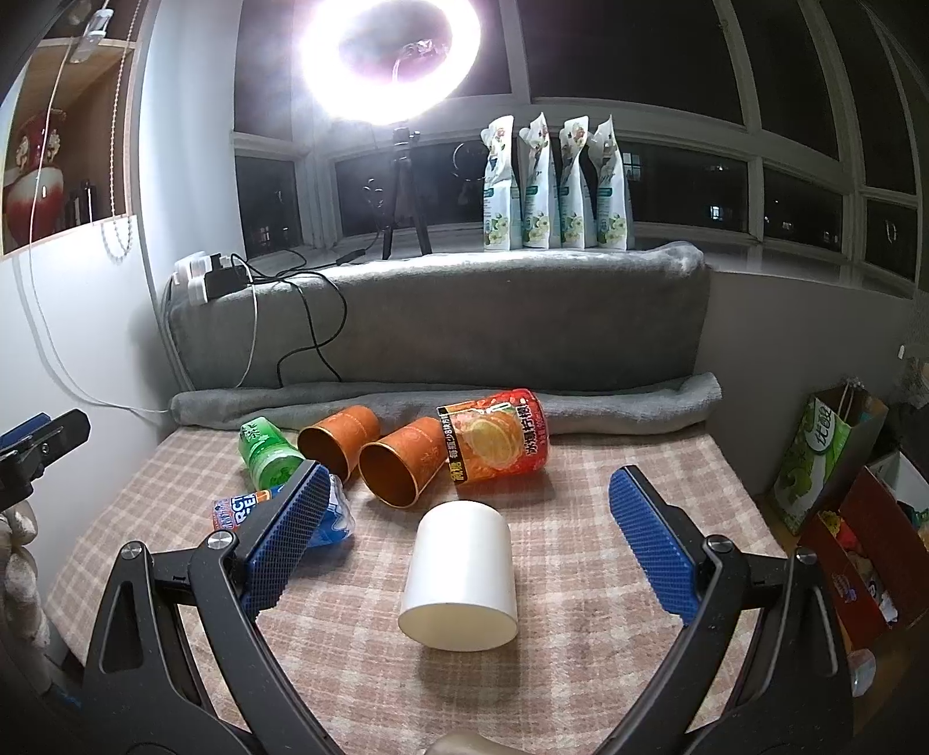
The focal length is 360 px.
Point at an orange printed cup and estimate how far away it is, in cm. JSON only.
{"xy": [414, 449], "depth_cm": 31.8}
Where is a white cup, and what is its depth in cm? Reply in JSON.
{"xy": [459, 596], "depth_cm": 16.6}
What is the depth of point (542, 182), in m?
0.50
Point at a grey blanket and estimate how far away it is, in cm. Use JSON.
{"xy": [666, 407], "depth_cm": 36.5}
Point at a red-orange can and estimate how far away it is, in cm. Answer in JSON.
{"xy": [494, 436], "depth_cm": 31.5}
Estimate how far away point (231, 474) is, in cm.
37.1
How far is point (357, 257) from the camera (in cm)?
54.8
